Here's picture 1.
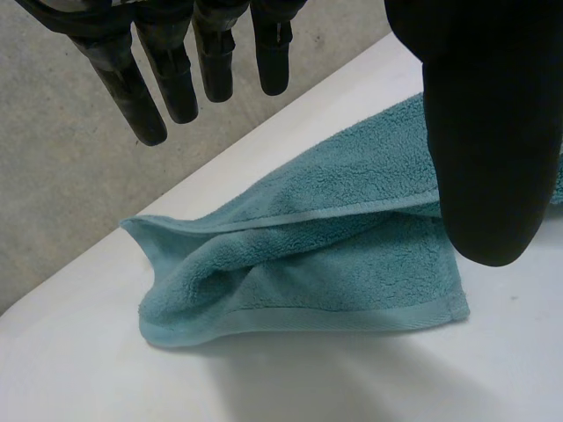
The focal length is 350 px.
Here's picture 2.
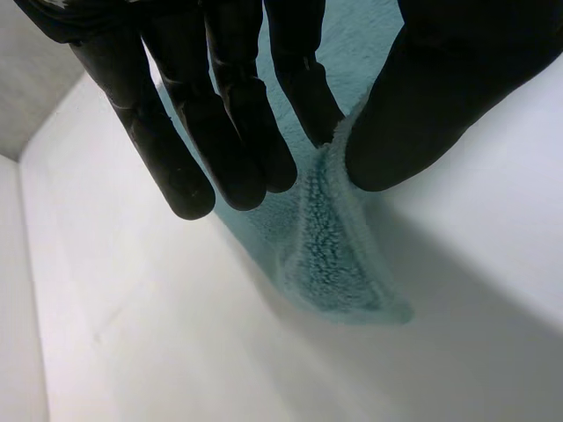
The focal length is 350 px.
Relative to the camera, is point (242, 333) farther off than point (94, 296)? No
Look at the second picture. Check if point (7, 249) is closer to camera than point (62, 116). Yes
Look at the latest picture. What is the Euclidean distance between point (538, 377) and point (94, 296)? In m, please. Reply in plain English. About 0.34 m apart.
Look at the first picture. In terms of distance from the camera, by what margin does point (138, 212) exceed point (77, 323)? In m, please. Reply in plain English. 0.24 m.
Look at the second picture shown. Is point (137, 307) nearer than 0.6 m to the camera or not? Yes
